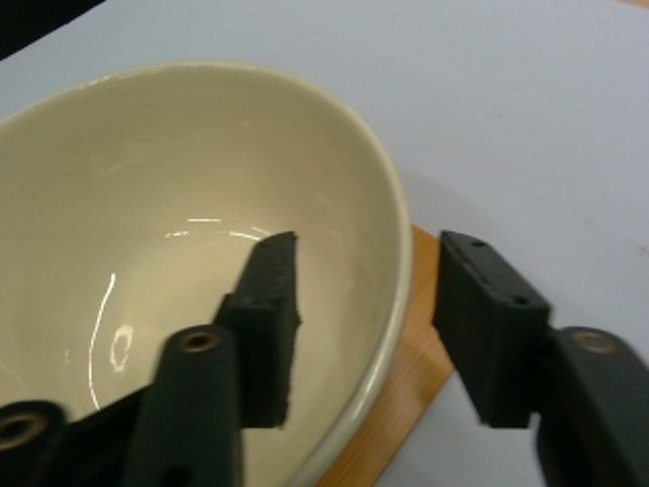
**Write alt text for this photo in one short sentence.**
A black gripper has its fingers on either side of the rim of a shiny cream bowl.

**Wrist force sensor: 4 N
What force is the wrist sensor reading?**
4 N

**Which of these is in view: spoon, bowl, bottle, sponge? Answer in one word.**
Bowl

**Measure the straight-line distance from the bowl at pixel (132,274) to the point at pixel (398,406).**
10.6 cm

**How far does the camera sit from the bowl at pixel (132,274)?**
16.5 cm

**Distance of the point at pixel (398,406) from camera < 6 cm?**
Nope

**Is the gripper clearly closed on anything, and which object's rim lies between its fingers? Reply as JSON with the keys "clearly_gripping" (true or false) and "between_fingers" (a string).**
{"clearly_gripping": false, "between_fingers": "bowl"}

